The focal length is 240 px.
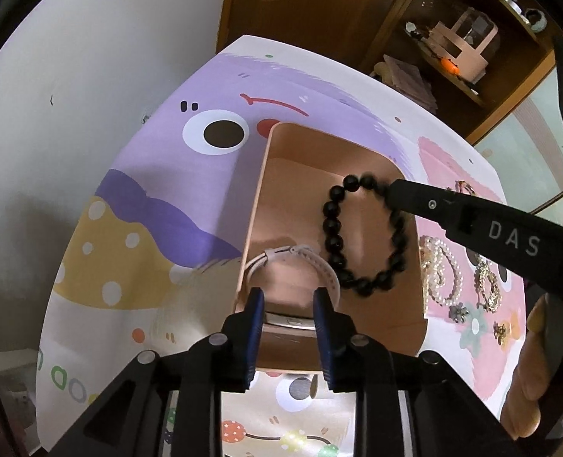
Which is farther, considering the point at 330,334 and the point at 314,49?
the point at 314,49

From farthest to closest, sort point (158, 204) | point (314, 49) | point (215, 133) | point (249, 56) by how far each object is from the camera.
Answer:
point (314, 49) → point (249, 56) → point (215, 133) → point (158, 204)

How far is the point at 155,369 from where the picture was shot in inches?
2.43

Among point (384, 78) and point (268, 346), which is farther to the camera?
point (384, 78)

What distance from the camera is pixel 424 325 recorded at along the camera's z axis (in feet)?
0.436

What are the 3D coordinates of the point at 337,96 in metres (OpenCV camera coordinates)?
(0.079, -0.189, 0.297)

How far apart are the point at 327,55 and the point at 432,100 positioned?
0.645 metres

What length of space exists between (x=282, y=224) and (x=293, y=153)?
0.068 m

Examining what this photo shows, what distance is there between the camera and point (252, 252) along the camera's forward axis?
0.174 metres

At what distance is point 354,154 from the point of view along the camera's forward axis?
0.657ft

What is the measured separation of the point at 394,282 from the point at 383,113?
0.273m

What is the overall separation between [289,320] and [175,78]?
1.210 meters

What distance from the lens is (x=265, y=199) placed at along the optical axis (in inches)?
7.64

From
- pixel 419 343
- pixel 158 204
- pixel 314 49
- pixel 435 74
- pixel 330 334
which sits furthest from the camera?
pixel 314 49

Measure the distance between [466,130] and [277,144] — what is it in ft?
2.960

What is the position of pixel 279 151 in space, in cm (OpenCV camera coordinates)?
(-0.2, -6.9, 20.6)

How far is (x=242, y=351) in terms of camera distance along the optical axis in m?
0.075

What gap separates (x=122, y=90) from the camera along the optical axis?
582 millimetres

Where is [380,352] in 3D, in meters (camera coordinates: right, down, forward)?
(0.034, 0.042, 0.068)

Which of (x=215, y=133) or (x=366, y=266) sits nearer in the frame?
(x=366, y=266)

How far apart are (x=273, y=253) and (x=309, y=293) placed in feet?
0.138

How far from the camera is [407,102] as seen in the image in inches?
14.40

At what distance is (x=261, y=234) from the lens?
182 millimetres
